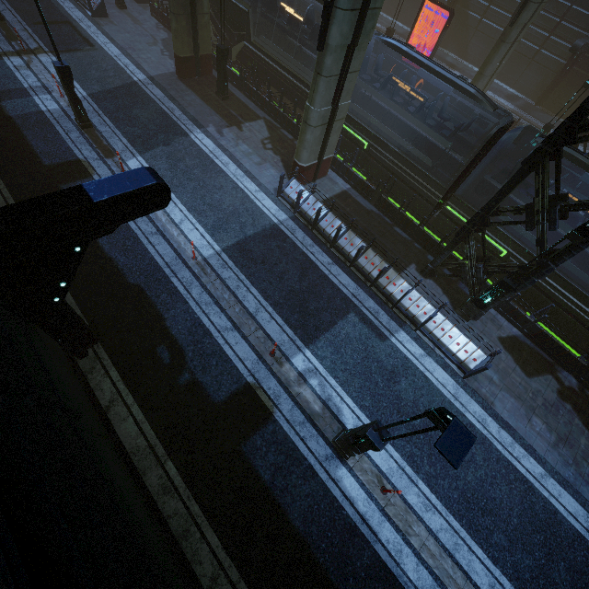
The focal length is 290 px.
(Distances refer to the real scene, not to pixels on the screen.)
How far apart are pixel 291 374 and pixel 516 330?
390 inches

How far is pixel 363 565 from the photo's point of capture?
7.37 m

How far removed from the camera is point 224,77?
16203 millimetres

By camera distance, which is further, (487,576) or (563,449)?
(563,449)

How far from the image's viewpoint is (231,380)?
908 centimetres

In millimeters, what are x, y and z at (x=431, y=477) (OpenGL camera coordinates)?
(4057, -5423, -8742)

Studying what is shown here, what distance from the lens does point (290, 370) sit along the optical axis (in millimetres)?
9578

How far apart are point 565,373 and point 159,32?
3010 centimetres

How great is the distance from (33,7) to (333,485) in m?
30.9

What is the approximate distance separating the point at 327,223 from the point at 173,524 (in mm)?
11230

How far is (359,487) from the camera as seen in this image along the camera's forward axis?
827 centimetres

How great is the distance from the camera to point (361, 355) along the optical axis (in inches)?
408

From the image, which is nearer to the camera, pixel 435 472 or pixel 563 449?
pixel 435 472

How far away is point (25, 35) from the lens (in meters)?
16.7

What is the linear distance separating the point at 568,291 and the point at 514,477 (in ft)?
24.4

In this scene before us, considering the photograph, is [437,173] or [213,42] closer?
[437,173]

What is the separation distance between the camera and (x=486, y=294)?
11141 mm

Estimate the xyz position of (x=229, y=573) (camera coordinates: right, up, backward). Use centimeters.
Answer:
(-150, -647, -682)

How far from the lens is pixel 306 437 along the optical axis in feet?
28.3

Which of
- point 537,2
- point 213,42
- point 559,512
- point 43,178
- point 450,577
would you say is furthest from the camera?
point 213,42

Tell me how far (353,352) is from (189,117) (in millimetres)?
14832

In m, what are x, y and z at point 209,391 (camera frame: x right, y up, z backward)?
(-2.54, -2.90, -8.79)

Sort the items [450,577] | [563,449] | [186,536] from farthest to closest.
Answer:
[563,449], [450,577], [186,536]
